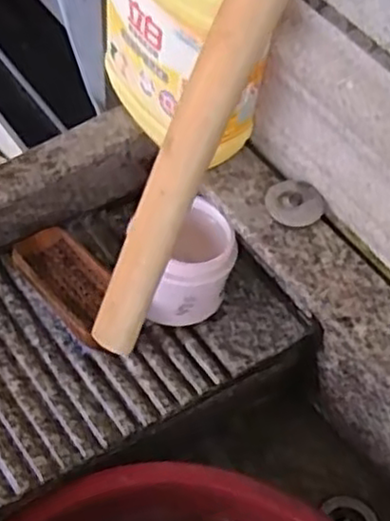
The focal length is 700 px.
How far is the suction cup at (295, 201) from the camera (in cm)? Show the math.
Endpoints: (264, 204), (326, 204)
Real size ≈ 5.0 cm
Size in pixels = 326 − 264 = 62 px
Depth = focal length × real size / size in pixels = 700 × 5.0 / 62 = 56.5 cm
